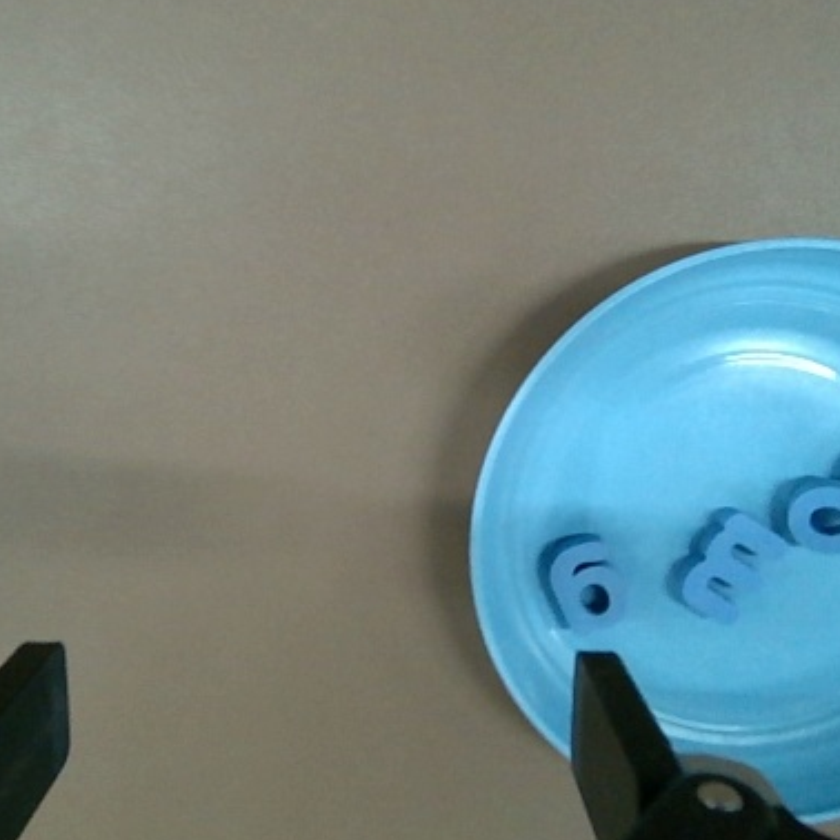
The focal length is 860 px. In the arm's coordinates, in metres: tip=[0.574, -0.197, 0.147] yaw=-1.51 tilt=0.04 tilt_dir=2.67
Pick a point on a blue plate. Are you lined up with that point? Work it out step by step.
Blue plate: at (727, 376)
Going straight down, the gripper lands at: (356, 488)
Offset right in the image ≈ 0.128 m
Offset up in the image ≈ 0.039 m
Image right, in the arm's axes = (cos(yaw), sin(yaw)) = (cos(-1.51), sin(-1.51)) = (0.061, -0.998)
Image up, in the arm's axes = (-sin(yaw), cos(yaw)) = (0.998, 0.061)
Move = offset right · image right + offset up · image up = 0.128 · (0.061, -0.998) + 0.039 · (0.998, 0.061) = (0.047, -0.125) m
New position = tip + move = (0.574, -0.197) + (0.047, -0.125) = (0.621, -0.322) m
Length of the move = √(0.047² + (-0.125)²) = 0.134 m
Lined up (within 0.02 m)? 0.134 ≥ 0.02, so no
